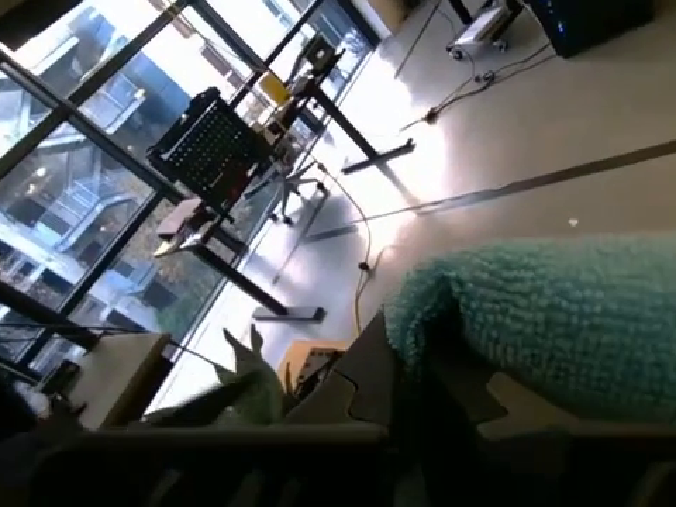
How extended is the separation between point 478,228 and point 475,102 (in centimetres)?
114.4

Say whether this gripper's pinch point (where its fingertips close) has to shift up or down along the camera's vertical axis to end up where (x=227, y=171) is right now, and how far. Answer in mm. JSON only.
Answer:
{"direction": "up", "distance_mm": 413}

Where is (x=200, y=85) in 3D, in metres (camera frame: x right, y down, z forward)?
(-1.105, -1.362, 3.741)

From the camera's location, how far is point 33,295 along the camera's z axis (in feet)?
10.26

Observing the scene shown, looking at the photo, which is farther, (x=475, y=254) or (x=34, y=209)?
(x=34, y=209)

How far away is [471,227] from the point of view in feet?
6.96

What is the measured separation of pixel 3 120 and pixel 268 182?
175.7cm

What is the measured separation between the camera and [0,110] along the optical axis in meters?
3.01

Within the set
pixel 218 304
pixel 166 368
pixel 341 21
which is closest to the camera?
pixel 166 368

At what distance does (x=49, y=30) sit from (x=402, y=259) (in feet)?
9.45

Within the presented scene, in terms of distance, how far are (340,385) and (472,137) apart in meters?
2.72

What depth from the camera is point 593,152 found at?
185.5cm

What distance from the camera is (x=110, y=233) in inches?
133.55

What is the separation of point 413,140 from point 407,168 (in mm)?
315

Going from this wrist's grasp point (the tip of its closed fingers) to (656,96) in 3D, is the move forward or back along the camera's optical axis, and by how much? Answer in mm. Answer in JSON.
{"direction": "forward", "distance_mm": 1688}

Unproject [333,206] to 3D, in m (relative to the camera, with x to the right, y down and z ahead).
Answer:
(-0.030, -0.341, 3.317)

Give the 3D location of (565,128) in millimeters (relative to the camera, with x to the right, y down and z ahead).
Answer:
(1069, -585, 2079)

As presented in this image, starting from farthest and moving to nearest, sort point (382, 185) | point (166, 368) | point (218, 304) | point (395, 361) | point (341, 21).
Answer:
point (341, 21) → point (218, 304) → point (382, 185) → point (166, 368) → point (395, 361)

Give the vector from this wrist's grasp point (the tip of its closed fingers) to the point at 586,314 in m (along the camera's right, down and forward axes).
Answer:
(0.028, -0.008, -0.030)

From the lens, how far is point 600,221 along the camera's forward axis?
5.316 ft

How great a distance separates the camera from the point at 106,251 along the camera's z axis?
3368 millimetres

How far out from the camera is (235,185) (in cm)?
224.9

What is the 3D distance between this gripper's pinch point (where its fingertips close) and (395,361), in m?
0.03

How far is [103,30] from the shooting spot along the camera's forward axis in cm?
335.5

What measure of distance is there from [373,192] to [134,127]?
1.89 meters

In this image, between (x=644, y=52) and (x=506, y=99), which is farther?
(x=506, y=99)
